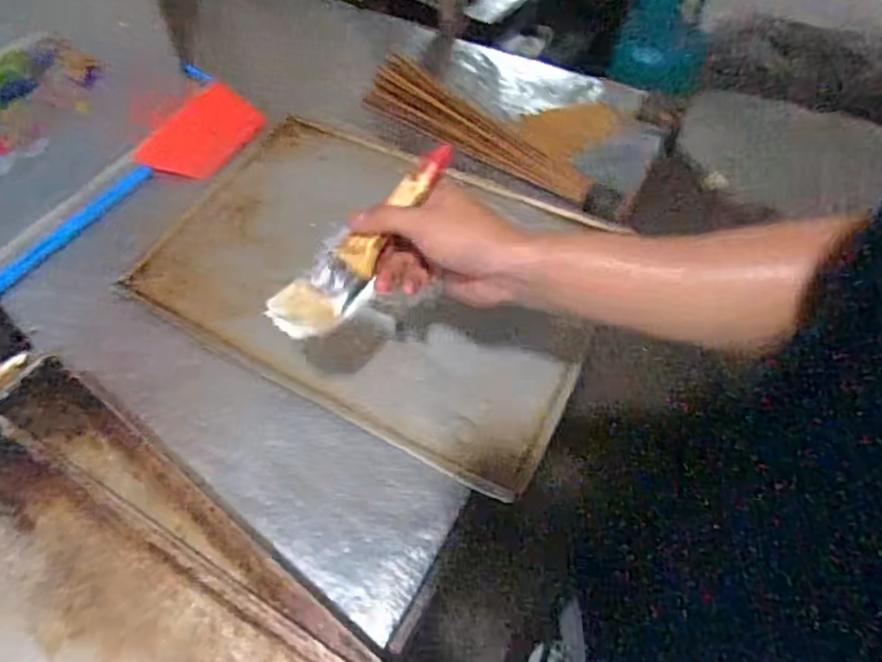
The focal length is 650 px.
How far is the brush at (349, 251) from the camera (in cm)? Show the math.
Edge pixels: (452, 151), (277, 328)
Physical span across the view ≈ 18.1 cm
Span in the image = √((452 − 277)² + (328 − 151)²) = 249 px
Depth = focal length × physical span / span in the image = 650 × 18.1 / 249 = 47.2 cm
